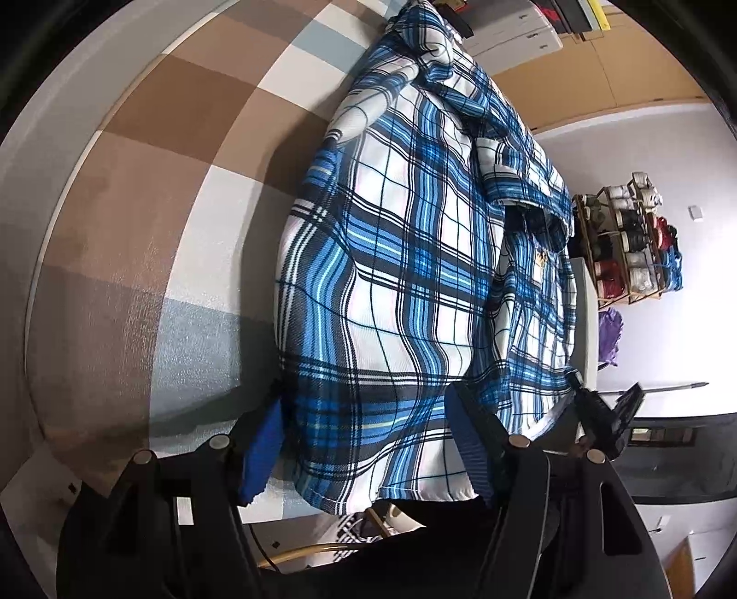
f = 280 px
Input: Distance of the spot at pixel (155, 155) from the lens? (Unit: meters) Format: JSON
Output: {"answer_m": 0.089}
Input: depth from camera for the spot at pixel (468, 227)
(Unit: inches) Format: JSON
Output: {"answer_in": 9.4}
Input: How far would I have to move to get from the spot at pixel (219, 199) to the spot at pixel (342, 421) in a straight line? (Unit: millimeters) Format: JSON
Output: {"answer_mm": 118}
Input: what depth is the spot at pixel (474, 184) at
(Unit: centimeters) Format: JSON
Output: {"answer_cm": 25.6}
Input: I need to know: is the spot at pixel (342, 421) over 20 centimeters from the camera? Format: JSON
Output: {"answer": false}
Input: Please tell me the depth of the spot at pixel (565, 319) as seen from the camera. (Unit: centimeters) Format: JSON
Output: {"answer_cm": 45.9}
